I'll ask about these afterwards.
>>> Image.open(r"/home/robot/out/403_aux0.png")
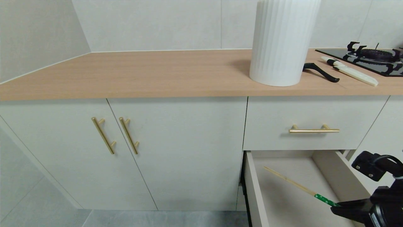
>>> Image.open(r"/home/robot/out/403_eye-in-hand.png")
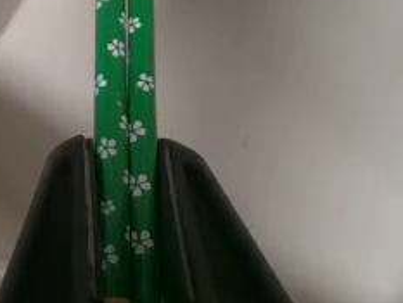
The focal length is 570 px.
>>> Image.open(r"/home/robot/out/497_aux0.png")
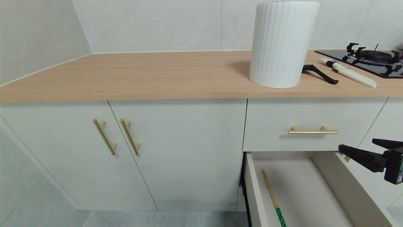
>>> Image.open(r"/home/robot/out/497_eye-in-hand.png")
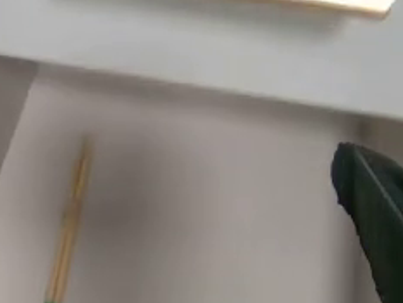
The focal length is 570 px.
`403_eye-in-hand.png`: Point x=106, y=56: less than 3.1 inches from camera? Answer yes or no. no
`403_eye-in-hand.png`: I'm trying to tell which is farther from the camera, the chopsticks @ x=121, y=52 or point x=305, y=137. point x=305, y=137
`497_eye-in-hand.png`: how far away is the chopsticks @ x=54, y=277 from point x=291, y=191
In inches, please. 8.9 inches
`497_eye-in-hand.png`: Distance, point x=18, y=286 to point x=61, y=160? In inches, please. 5.0 inches
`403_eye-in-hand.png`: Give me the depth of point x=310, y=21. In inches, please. 15.3 inches
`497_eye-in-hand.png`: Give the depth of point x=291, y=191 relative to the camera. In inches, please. 21.3 inches
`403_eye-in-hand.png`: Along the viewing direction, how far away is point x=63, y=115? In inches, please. 14.5 inches
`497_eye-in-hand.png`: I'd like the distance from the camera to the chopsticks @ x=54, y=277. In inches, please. 19.0 inches
